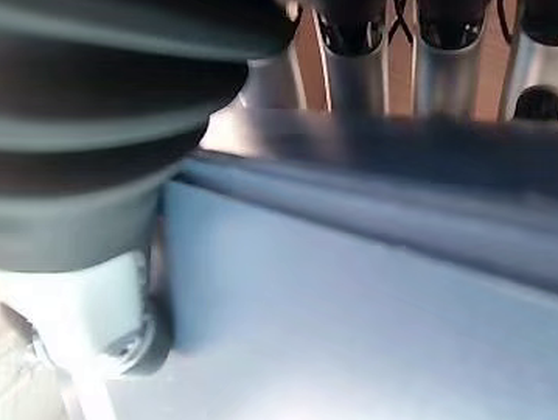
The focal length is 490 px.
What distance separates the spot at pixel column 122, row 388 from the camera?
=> About 13.4 cm
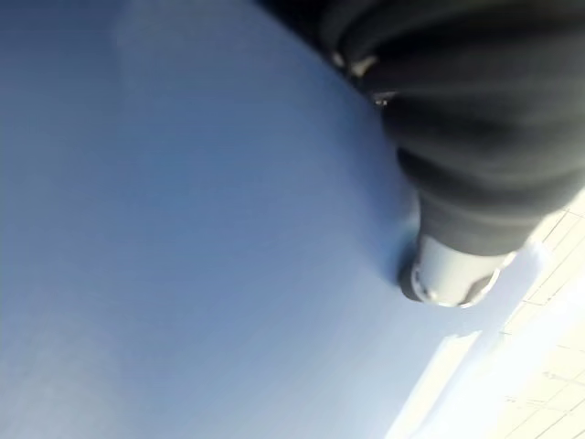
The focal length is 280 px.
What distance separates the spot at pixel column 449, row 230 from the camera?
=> About 7.4 cm
